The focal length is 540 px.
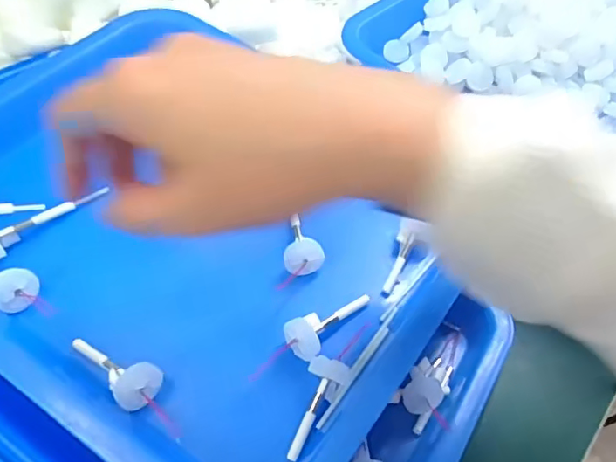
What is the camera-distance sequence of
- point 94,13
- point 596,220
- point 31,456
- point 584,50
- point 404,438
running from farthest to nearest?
point 94,13, point 584,50, point 404,438, point 31,456, point 596,220

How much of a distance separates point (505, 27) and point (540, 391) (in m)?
0.26

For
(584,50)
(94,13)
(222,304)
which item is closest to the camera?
(222,304)

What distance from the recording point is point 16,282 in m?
0.28

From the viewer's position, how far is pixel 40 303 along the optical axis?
0.957 ft

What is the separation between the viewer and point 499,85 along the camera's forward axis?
1.263 ft

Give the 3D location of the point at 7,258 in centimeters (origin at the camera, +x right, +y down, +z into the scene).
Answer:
(-15.2, 1.4, 30.5)

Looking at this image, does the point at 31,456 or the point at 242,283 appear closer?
the point at 31,456

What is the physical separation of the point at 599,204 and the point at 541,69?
0.28m

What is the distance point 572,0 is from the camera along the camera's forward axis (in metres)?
0.39

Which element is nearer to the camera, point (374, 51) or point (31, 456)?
point (31, 456)

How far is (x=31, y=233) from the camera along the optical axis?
1.033ft

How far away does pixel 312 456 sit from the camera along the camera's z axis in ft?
0.79

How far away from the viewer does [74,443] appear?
236 mm

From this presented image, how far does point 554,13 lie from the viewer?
0.39 metres

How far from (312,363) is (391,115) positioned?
0.14m

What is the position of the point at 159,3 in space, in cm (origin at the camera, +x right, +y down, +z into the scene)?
(-11.5, -18.2, 45.4)

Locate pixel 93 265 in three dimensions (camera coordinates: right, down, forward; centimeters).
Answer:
(-11.3, 1.8, 31.3)

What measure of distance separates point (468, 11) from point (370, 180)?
324 millimetres

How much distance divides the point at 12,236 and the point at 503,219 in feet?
0.87

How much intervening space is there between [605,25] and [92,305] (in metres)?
0.40

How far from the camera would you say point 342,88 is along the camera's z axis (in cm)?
16.7

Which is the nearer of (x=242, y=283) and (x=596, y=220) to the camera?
(x=596, y=220)
